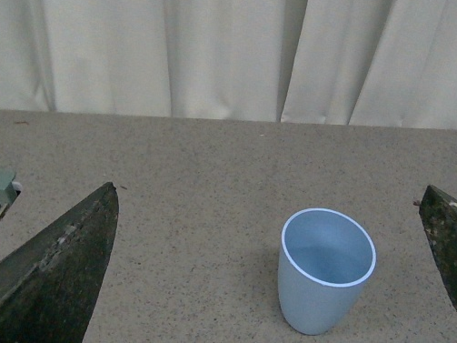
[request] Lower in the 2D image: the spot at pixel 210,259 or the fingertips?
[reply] the spot at pixel 210,259
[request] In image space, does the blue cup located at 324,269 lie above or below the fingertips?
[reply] below
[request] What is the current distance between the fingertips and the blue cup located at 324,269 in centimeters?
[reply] about 29.8cm
